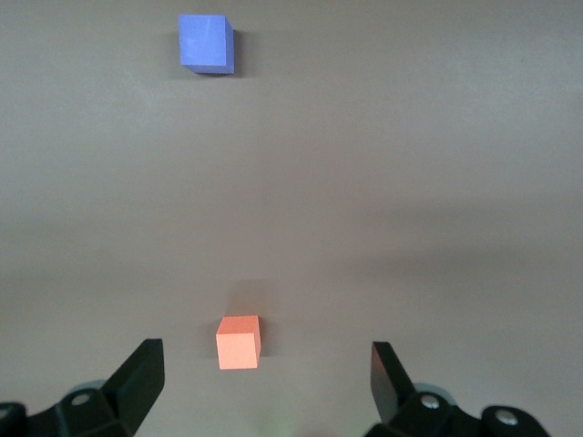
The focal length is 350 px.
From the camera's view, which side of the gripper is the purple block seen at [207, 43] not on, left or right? right
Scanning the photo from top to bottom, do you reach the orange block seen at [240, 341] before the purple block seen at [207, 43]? no
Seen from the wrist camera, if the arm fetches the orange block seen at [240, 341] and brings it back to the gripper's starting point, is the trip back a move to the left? no
